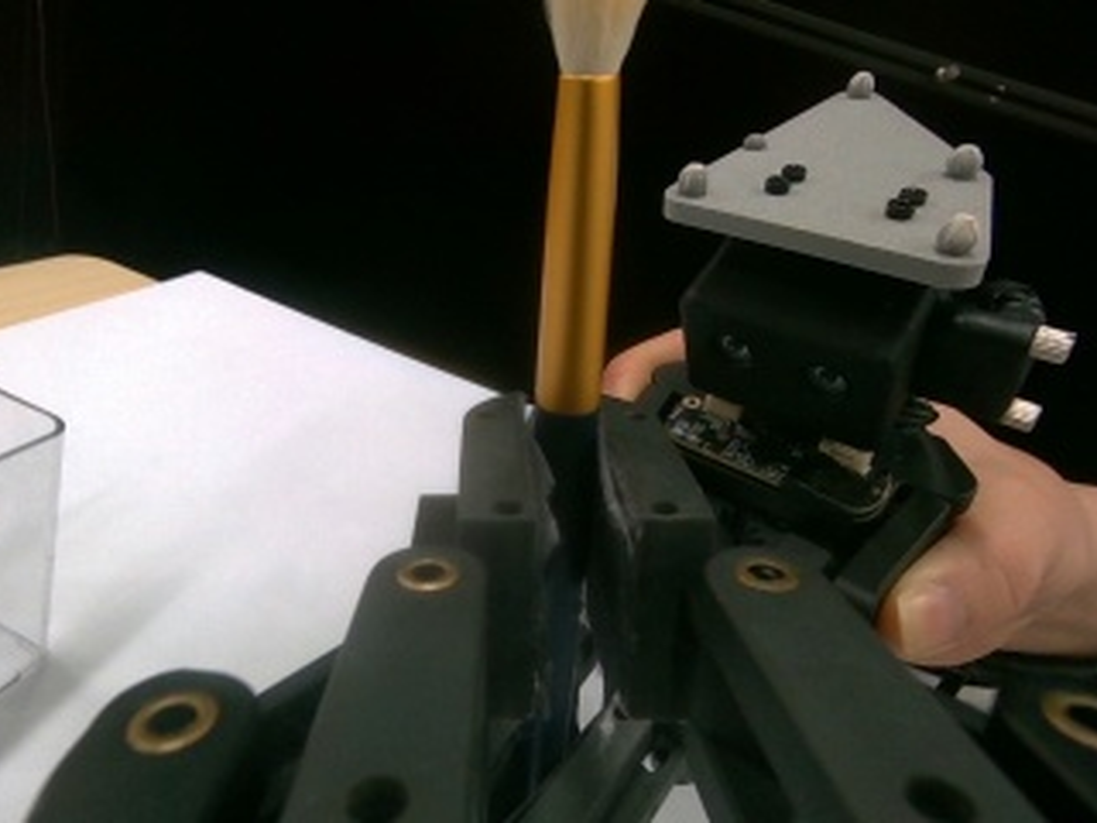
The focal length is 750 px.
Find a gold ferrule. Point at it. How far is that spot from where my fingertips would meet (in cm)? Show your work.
Where the fingertips would meet: at (548, 460), depth: about 11.4 cm
Gold ferrule: at (587, 108), depth: about 8.3 cm
Forward = object depth - fingertip depth = 8.3 - 11.4 = -3.1 cm
Right of the fingertips: about 0.2 cm
Down from the fingertips: about -4.1 cm
Straight-line distance = sqrt(forward^2 + right^2 + down^2) = sqrt((-3.1)^2 + 0.2^2 + (-4.1)^2) = 5.1 cm
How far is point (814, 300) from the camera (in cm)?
13.8
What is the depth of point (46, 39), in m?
1.166
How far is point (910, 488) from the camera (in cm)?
14.9
